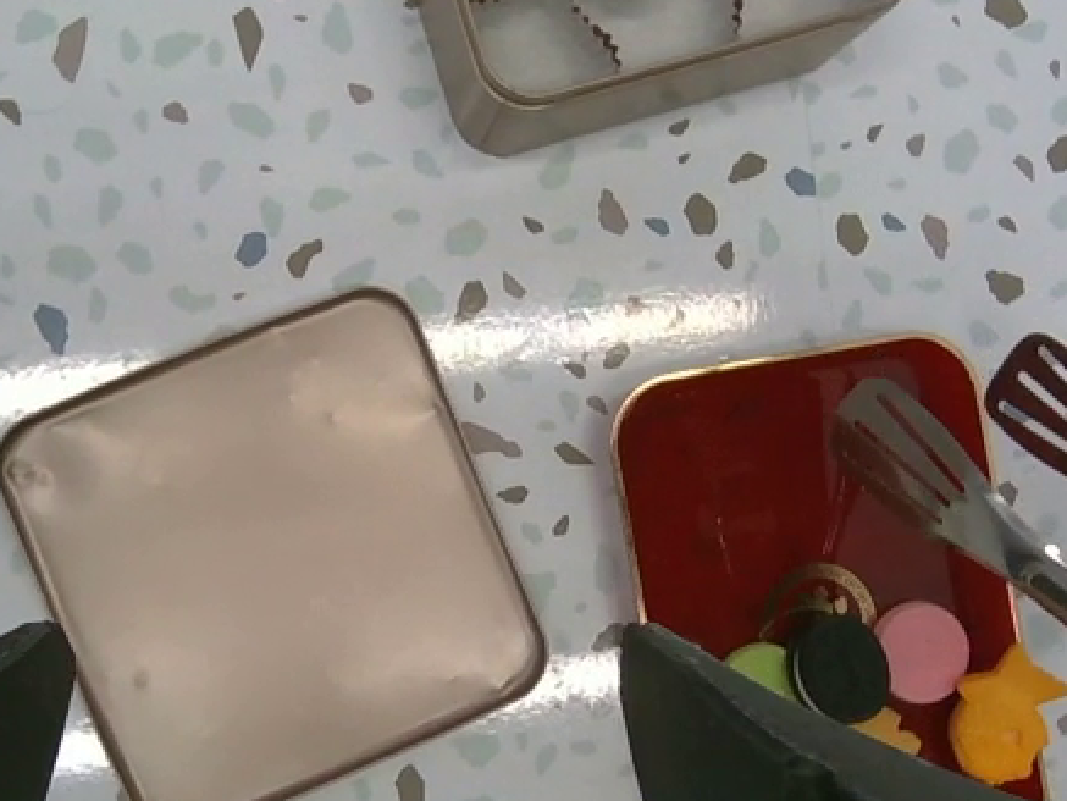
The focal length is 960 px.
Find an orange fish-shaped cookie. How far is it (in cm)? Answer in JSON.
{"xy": [999, 733], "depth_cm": 40.4}
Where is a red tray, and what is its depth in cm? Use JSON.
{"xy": [738, 499], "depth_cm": 41.8}
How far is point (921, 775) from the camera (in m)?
0.09
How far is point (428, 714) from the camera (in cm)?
40.5
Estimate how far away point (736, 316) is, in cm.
42.1
